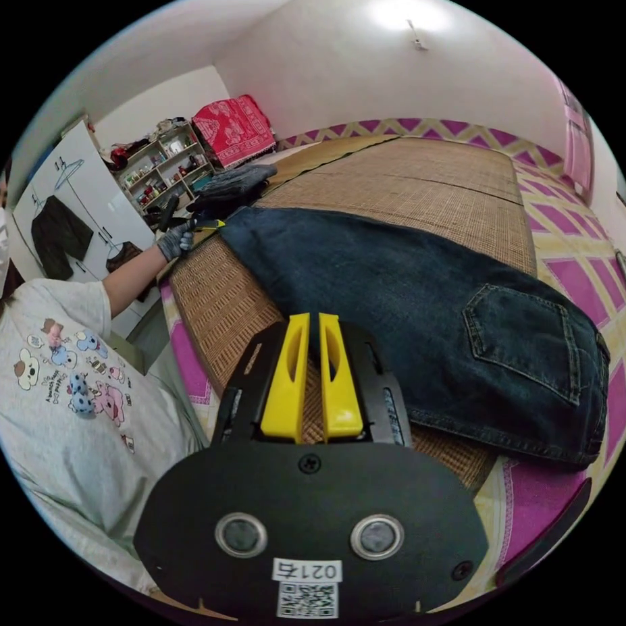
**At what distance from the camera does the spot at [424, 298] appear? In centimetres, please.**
Roughly 24.3 cm.

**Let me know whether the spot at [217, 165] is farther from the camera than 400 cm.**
No.

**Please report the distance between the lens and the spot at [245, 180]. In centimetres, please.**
Roughly 69.7 cm.

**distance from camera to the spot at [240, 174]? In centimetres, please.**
Roughly 75.8 cm.

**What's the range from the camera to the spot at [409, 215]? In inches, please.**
Roughly 15.7 in.

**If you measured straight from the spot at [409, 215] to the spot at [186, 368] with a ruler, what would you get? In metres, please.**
Roughly 0.615 m.

